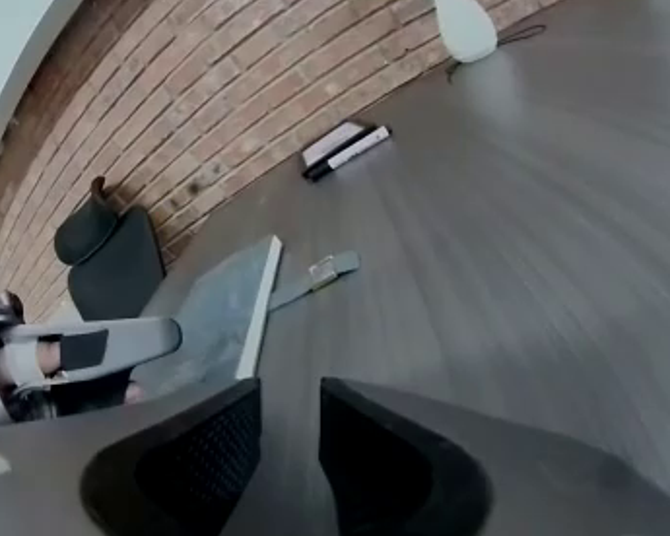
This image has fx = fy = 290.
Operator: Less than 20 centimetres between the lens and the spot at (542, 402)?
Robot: Yes.
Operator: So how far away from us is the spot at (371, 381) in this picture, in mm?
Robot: 151
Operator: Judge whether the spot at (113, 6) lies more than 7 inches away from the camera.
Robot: Yes.
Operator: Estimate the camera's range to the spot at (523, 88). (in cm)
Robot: 28.6
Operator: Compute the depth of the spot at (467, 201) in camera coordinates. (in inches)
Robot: 8.3
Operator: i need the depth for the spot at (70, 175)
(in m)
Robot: 0.700
